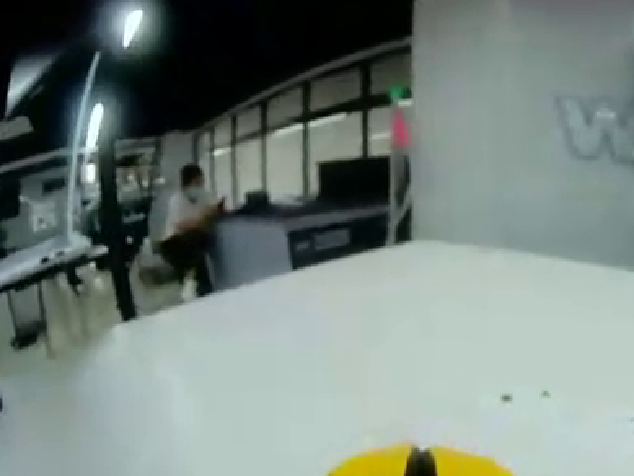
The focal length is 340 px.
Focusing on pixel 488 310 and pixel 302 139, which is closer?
pixel 488 310

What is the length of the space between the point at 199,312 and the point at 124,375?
0.203 metres

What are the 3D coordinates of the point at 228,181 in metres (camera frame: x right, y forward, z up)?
(-1.492, 5.608, 0.947)

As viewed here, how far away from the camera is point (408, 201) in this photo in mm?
2527

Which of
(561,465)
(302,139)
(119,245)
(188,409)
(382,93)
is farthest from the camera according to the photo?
(302,139)

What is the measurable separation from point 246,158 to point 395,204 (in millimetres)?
3319

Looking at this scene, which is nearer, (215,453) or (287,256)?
(215,453)

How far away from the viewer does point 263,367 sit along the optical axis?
12.80 inches

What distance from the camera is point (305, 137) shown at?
14.044 feet

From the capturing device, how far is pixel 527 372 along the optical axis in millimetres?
251

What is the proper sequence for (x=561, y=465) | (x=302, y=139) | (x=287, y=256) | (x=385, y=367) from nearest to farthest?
1. (x=561, y=465)
2. (x=385, y=367)
3. (x=287, y=256)
4. (x=302, y=139)

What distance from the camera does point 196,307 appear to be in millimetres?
536

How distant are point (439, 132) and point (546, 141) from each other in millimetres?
782

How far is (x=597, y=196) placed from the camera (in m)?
1.678

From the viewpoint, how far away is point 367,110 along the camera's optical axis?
355.6 centimetres

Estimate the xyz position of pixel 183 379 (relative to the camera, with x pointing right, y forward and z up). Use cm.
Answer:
(-14.1, 30.8, -13.1)

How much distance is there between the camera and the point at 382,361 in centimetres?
31.6

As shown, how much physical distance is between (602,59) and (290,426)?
267.6 centimetres

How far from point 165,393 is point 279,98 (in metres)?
4.806

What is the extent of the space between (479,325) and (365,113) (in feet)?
11.588

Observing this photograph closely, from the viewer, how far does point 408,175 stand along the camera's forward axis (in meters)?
2.511

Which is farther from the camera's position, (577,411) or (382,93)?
(382,93)

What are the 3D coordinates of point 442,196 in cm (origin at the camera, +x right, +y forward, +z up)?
(89.6, 239.0, 31.8)
